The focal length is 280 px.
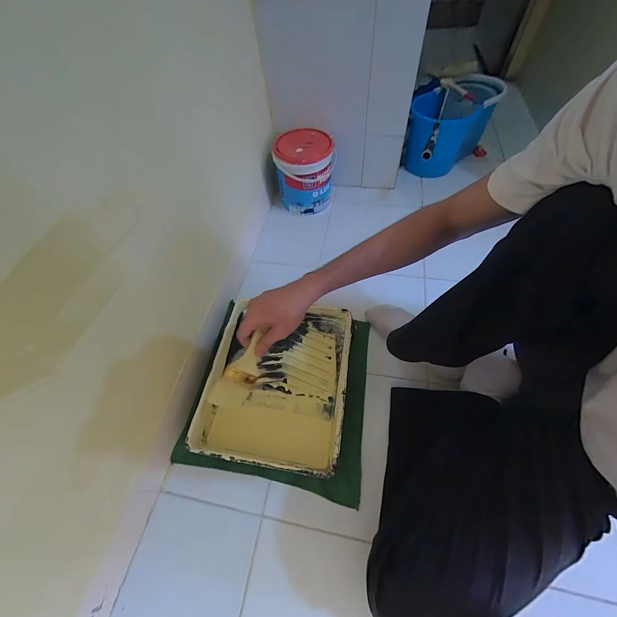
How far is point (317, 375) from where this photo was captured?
61.4cm

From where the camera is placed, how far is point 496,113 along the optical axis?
3.372 feet

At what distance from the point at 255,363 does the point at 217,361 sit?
0.634 ft

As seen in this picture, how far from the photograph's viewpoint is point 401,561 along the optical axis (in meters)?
0.373

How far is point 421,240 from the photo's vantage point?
1.371ft

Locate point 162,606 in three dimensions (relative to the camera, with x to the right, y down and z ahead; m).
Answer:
(-0.240, 0.490, 0.463)

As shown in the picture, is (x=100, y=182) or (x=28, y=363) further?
(x=100, y=182)

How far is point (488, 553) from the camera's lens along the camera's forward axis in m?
0.369

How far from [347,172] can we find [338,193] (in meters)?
0.076

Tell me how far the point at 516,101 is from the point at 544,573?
1.440 m

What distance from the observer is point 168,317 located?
611 mm

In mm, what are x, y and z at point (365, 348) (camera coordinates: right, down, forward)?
(135, 94, 665)

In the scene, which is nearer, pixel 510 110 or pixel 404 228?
pixel 404 228

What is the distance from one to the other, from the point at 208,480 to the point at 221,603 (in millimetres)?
182

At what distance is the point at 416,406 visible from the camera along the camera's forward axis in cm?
55.9

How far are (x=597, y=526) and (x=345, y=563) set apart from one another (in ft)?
1.263

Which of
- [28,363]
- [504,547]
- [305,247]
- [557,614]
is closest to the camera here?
[28,363]

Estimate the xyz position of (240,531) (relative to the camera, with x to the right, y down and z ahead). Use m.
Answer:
(-0.122, 0.402, 0.507)

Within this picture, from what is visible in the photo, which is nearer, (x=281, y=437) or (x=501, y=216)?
(x=501, y=216)

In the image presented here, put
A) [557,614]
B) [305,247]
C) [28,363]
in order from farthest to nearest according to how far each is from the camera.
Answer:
1. [305,247]
2. [557,614]
3. [28,363]

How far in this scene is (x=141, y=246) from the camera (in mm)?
507

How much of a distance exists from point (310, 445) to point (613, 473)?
1.393ft

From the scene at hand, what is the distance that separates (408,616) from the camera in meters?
0.349
